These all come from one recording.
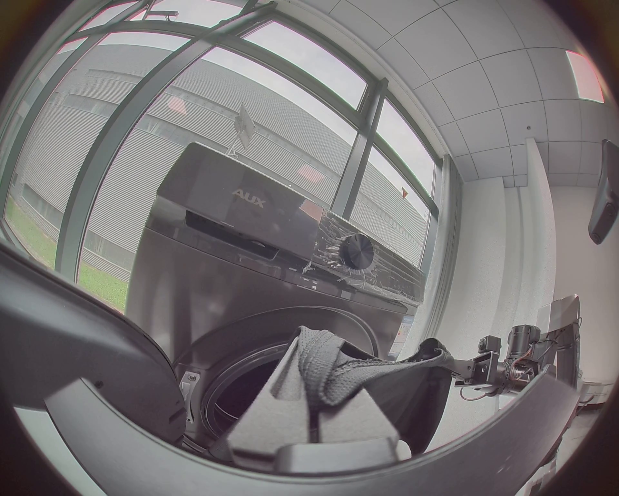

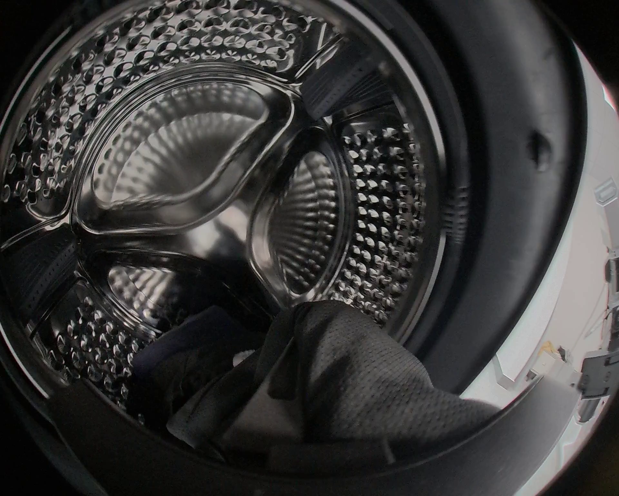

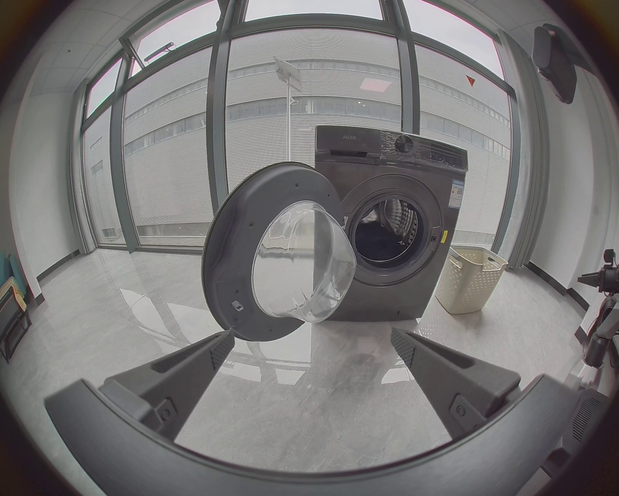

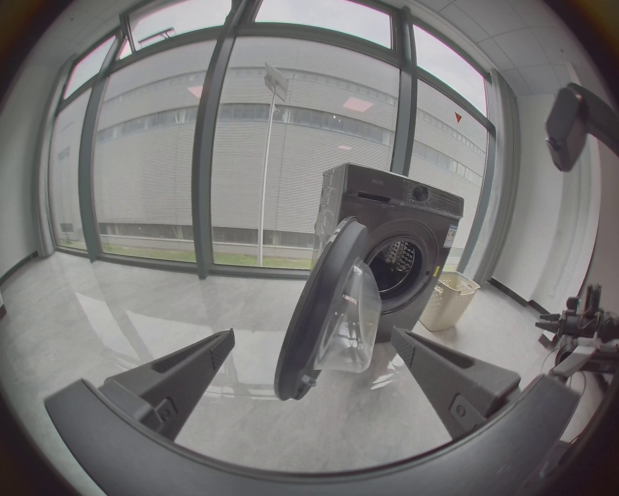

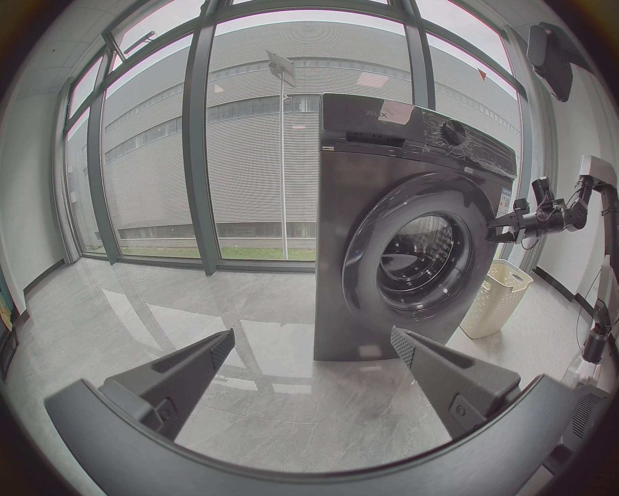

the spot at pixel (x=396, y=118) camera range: 10 inches.
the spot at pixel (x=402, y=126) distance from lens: 10 inches.
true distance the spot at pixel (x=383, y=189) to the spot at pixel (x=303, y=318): 28 inches.
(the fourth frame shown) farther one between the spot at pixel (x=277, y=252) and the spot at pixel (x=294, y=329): The spot at pixel (x=277, y=252).
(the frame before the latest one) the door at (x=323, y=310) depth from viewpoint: 8 inches.
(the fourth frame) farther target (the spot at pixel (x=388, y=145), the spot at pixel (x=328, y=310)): The spot at pixel (x=388, y=145).
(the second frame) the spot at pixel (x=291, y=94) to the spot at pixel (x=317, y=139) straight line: 4 inches.
